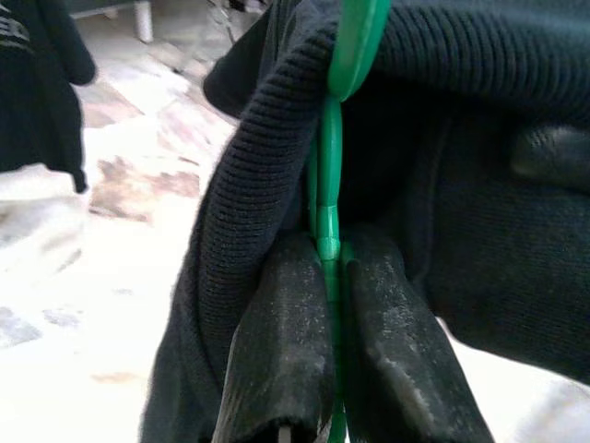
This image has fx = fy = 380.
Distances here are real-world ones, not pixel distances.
Could you work out the distance between the spot at pixel 112,310 and the spot at pixel 426,219?
Answer: 94.5 centimeters
The spot at pixel 330,89 and the spot at pixel 426,219: which one is nearer to the camera?
Answer: the spot at pixel 330,89
i need the depth for the spot at pixel 238,190
Answer: 7.2 centimeters
Is the spot at pixel 295,140 less than 3.4 centimeters away from where the picture was taken? Reply YES or NO.
Answer: NO
Determine whether the spot at pixel 112,310 is located at a distance greater than 40 centimeters from the camera. Reply YES or NO.
Answer: YES
Depth estimate for the spot at pixel 234,166, please.
Answer: 7.1 centimeters
